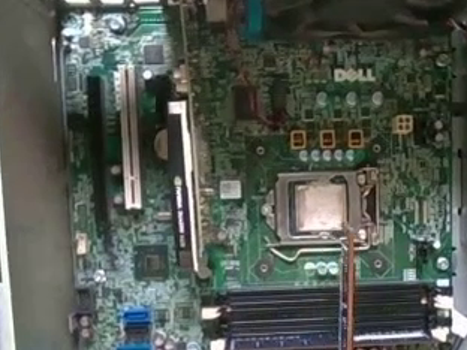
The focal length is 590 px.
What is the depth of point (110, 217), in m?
0.373
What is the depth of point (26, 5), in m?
0.319
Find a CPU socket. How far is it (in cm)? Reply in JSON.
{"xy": [315, 205], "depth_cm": 37.9}
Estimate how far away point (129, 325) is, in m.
0.376
